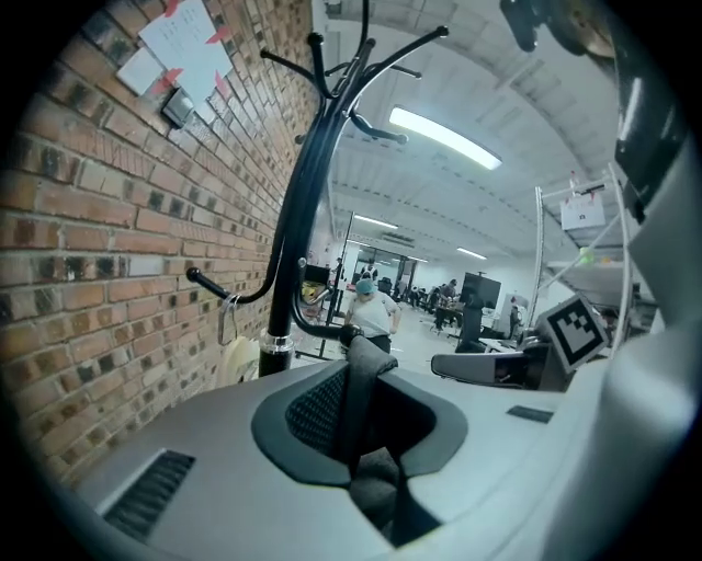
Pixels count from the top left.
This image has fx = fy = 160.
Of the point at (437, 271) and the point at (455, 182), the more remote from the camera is the point at (437, 271).
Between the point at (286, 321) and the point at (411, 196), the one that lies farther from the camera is the point at (411, 196).
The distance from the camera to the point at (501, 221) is 8 ft.
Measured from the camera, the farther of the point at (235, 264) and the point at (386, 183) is the point at (386, 183).
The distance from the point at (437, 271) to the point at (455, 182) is 7 ft.
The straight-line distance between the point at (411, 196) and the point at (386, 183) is 2 ft.
